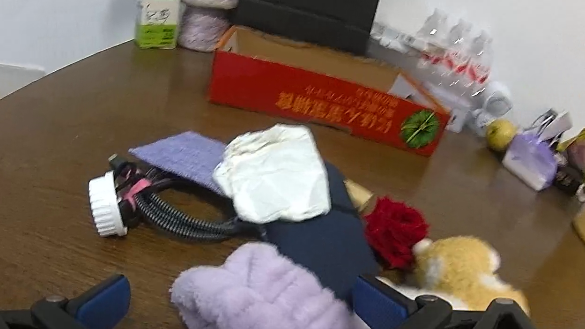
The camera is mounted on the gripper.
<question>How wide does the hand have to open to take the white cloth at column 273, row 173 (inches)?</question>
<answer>3.0 inches.</answer>
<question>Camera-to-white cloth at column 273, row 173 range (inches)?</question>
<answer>9.5 inches.</answer>
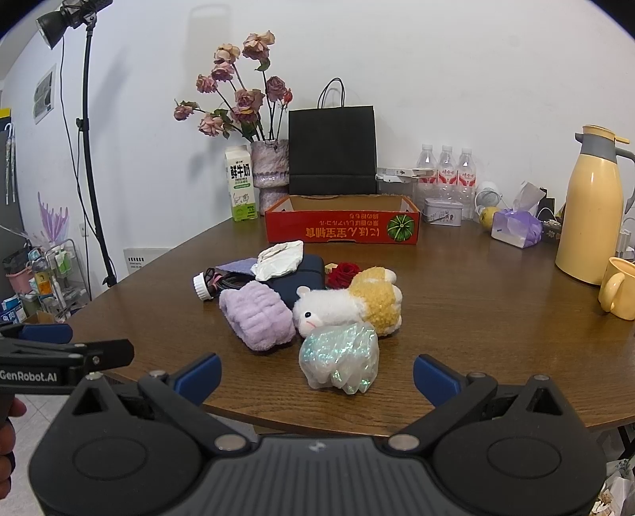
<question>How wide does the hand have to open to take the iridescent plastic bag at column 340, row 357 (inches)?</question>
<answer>2.5 inches.</answer>
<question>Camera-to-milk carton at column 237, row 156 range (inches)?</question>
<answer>31.2 inches.</answer>
